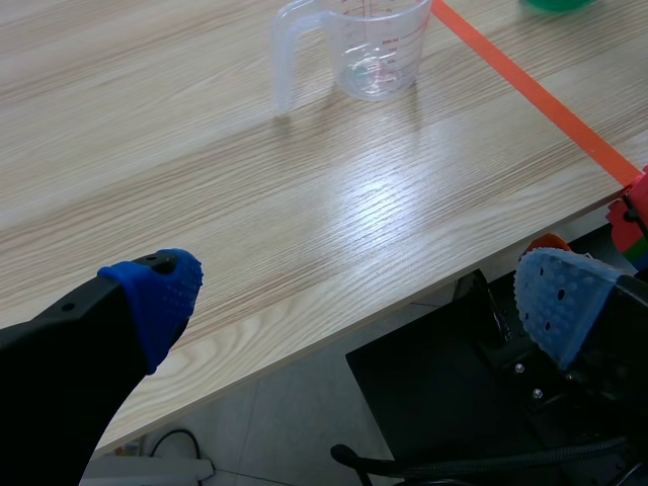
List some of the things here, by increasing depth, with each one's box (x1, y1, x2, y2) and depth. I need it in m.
clear plastic measuring cup: [272, 0, 432, 112]; 0.293 m
orange tape strip: [431, 0, 641, 186]; 0.298 m

